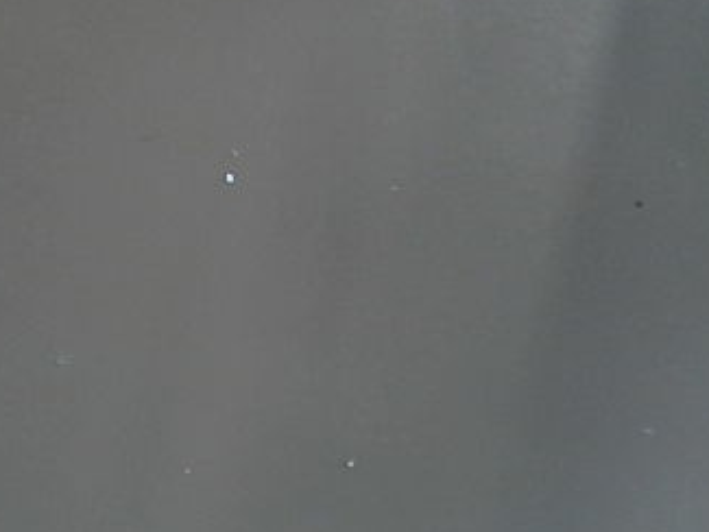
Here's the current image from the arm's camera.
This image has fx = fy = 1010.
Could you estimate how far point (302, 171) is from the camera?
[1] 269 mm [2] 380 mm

[2] 380 mm

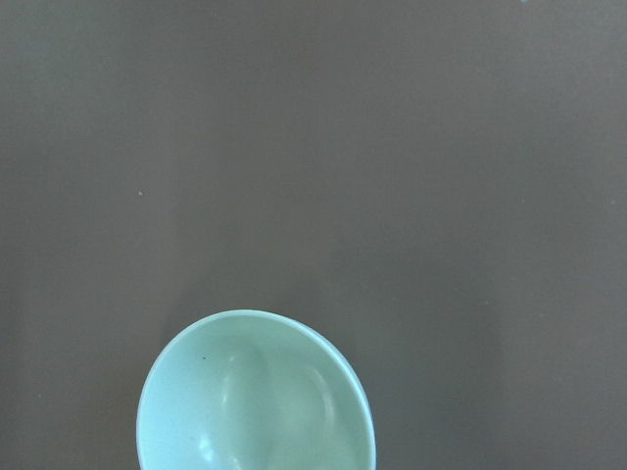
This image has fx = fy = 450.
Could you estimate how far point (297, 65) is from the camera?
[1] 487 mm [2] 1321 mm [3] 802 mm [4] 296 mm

[4] 296 mm

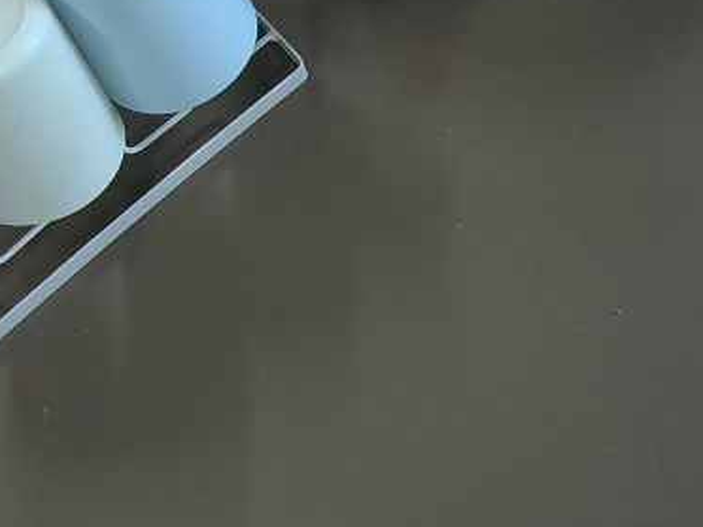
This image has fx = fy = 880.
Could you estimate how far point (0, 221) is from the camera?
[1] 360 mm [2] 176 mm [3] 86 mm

[1] 360 mm

